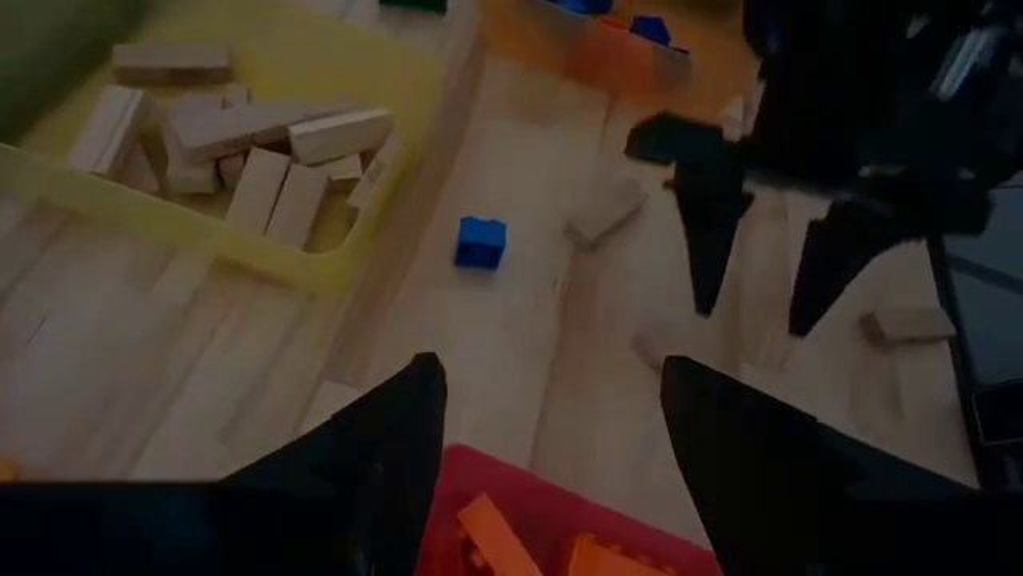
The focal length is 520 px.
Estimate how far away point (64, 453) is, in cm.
26.6
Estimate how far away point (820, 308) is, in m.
0.291
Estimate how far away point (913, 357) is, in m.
0.425
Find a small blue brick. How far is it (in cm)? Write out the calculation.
Position in the image: (481, 232)
Edge pixels: (478, 267), (484, 219)
Size in the image = √((484 - 478)² + (267 - 219)²) = 48 px
Real size ≈ 3.5 cm
Depth = focal length × real size / size in the image = 520 × 3.5 / 48 = 37.9 cm
